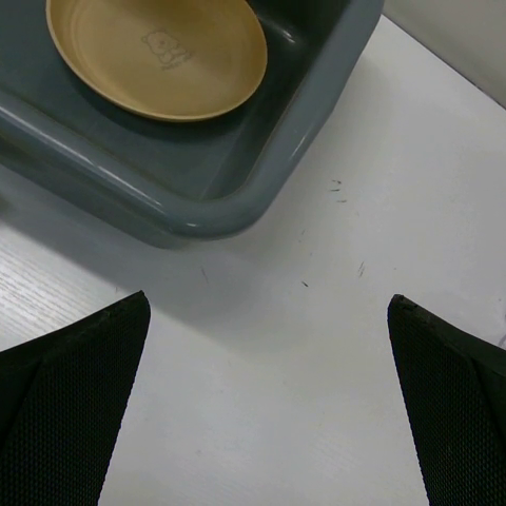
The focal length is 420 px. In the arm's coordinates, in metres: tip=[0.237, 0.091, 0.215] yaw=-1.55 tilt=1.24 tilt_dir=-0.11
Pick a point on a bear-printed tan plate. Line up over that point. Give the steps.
Bear-printed tan plate: at (174, 60)
Where the gripper would land: (189, 355)
Gap right in the picture ≈ -0.038 m
Gap up in the picture ≈ 0.273 m
Picture right, in the arm's axes = (cos(yaw), sin(yaw)) = (cos(-1.55), sin(-1.55)) = (0.021, -1.000)
Picture up, in the arm's axes = (-sin(yaw), cos(yaw)) = (1.000, 0.021)
Move = gap right × picture right + gap up × picture up = -0.038 × (0.021, -1.000) + 0.273 × (1.000, 0.021) = (0.272, 0.044) m
Target = tip + move = (0.237, 0.091) + (0.272, 0.044) = (0.509, 0.135) m
Distance to move = √(0.272² + 0.044²) = 0.276 m
Lined up already (within 0.02 m)? 0.276 ≥ 0.02, so no
